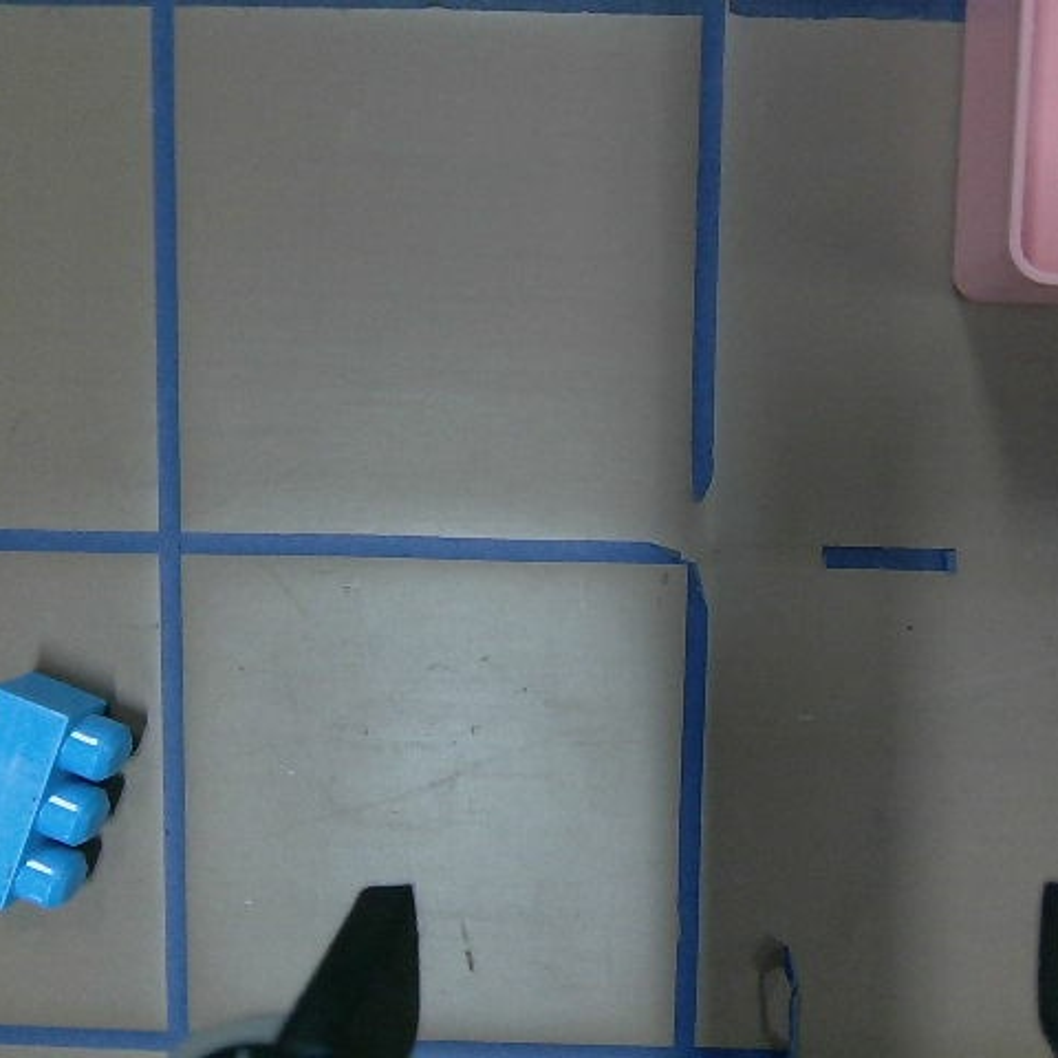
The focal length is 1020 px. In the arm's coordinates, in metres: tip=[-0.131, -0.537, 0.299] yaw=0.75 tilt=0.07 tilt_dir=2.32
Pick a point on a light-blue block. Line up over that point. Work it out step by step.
Light-blue block: pixel (38, 792)
Where the gripper would land: (689, 631)
Gap right in the picture ≈ -0.284 m
Gap up in the picture ≈ -0.062 m
Picture right, in the arm's axes = (cos(yaw), sin(yaw)) = (cos(0.75), sin(0.75)) = (0.732, 0.682)
Picture up, in the arm's axes = (-sin(yaw), cos(yaw)) = (-0.682, 0.732)
Move = gap right × picture right + gap up × picture up = -0.284 × (0.732, 0.682) + (-0.062) × (-0.682, 0.732) = (-0.166, -0.239) m
New position = tip + move = (-0.131, -0.537) + (-0.166, -0.239) = (-0.297, -0.776) m
Length of the move = √((-0.166)² + (-0.239)²) = 0.291 m
Lined up before the move (within 0.02 m)? 0.291 ≥ 0.02, so no
